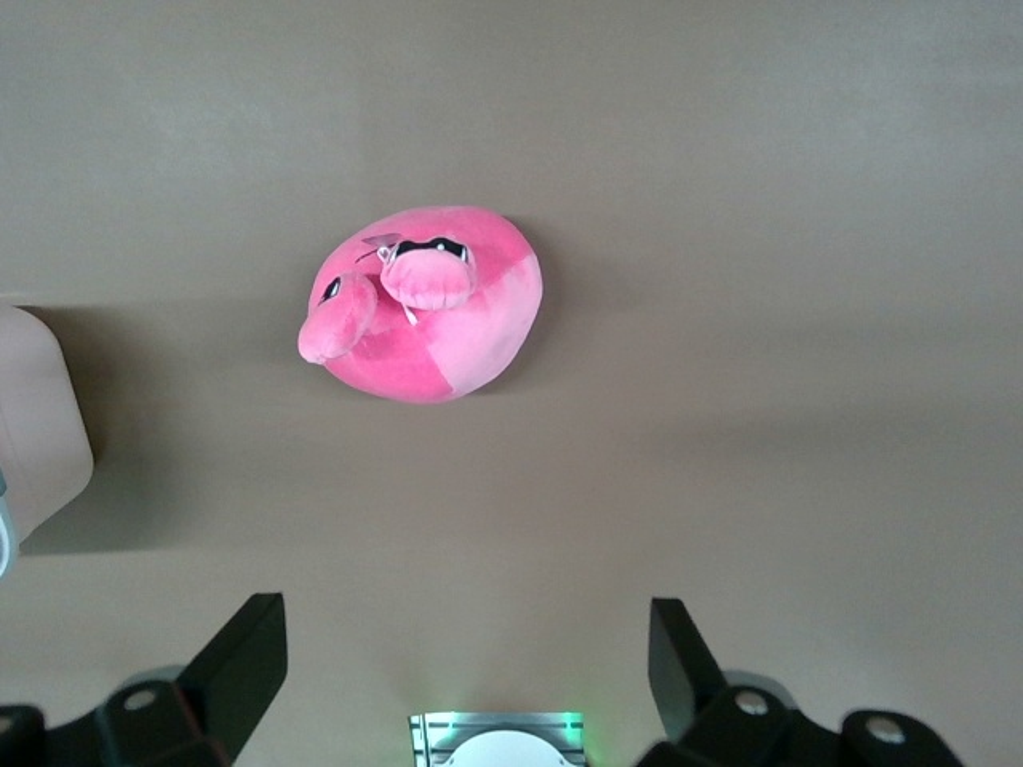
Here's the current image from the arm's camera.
Prompt: Please tell me the depth of the toy as seen from the camera. Use centimetres.
Response: about 40.0 cm

Prompt: the toy how wide
Use centimetres.
Response: about 15.9 cm

Prompt: What's the range from the camera to the box, in centimetres?
Response: about 52.4 cm

